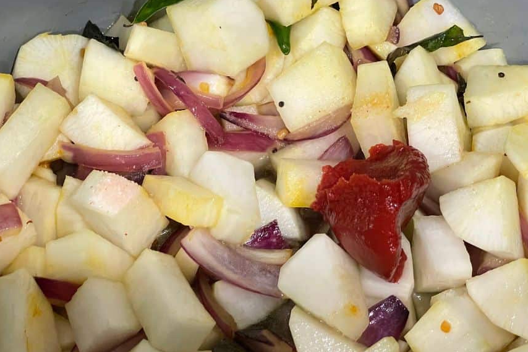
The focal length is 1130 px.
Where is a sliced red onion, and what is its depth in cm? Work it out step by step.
Position in the image: (230, 264)
Opposite edges: (183, 239), (281, 292)
Apparent size = sqrt((281 - 183)**2 + (292 - 239)**2) = 111 px
Real size ~ 3.2 cm
Distance = focal length * real size / apparent size = 1130 * 3.2 / 111 = 32.6 cm
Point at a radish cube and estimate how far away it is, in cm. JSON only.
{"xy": [21, 142], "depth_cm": 32.7}
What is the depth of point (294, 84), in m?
0.343
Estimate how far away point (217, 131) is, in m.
0.347
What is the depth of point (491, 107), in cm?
34.1
